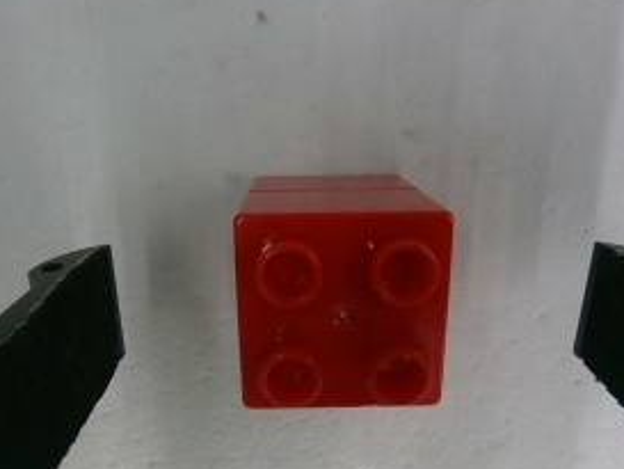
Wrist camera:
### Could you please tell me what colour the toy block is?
Red

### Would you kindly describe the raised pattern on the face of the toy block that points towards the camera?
It has four round, hollow studs arranged in two rows of two.

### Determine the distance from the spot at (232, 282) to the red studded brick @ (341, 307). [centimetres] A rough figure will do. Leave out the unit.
5

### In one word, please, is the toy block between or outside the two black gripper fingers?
Between

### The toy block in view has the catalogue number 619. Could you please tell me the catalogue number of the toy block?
The toy block's catalogue number is 619.

